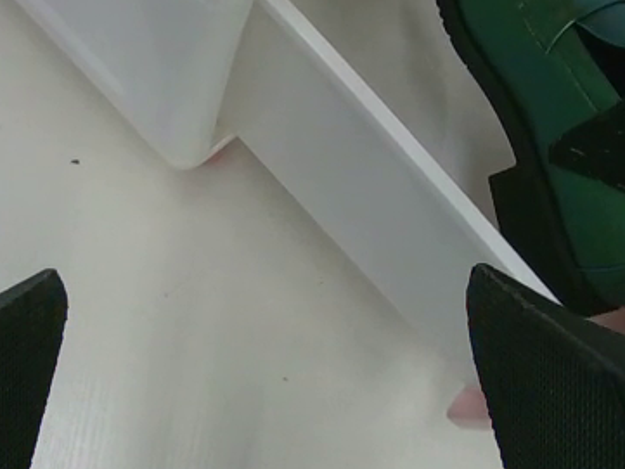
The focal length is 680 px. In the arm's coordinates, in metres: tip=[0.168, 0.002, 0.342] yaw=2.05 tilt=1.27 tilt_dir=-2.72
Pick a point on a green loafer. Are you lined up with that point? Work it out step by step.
Green loafer: at (547, 37)
Spot straight below the gripper: (167, 409)
Error right in the image ≈ 0.163 m
Error up in the image ≈ 0.160 m
Image right, in the arm's axes = (cos(yaw), sin(yaw)) = (cos(2.05), sin(2.05)) = (-0.461, 0.887)
Image up, in the arm's axes = (-sin(yaw), cos(yaw)) = (-0.887, -0.461)
Move = error right × image right + error up × image up = 0.163 × (-0.461, 0.887) + 0.160 × (-0.887, -0.461) = (-0.217, 0.071) m
Goal = tip + move = (0.168, 0.002) + (-0.217, 0.071) = (-0.049, 0.073) m
Distance to move = √((-0.217)² + 0.071²) = 0.228 m
Lined up (within 0.02 m)? 0.228 ≥ 0.02, so no
